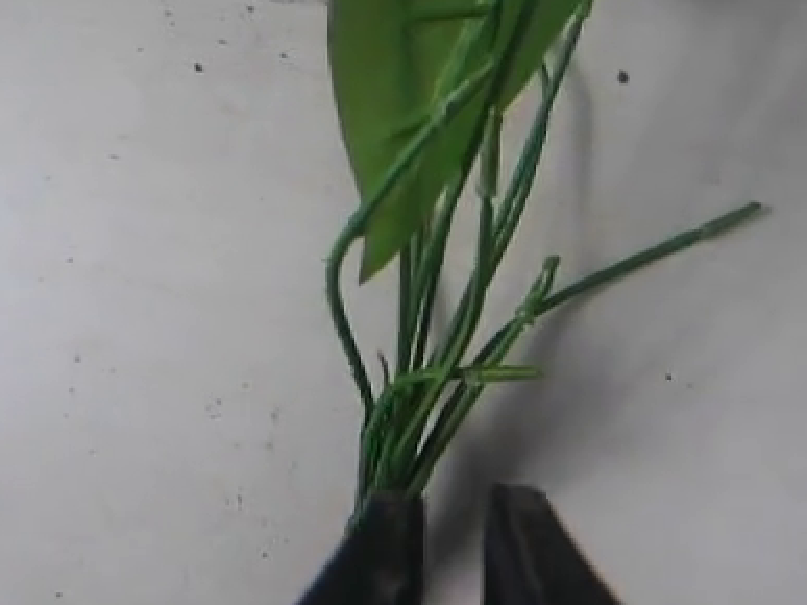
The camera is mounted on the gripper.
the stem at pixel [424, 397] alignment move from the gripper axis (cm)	left: 1, down: 5
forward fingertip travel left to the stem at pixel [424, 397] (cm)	14
